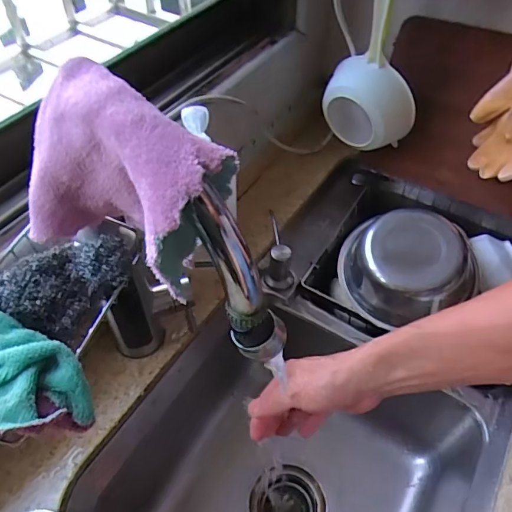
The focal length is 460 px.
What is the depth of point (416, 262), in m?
0.574
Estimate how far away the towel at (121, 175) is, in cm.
26.6
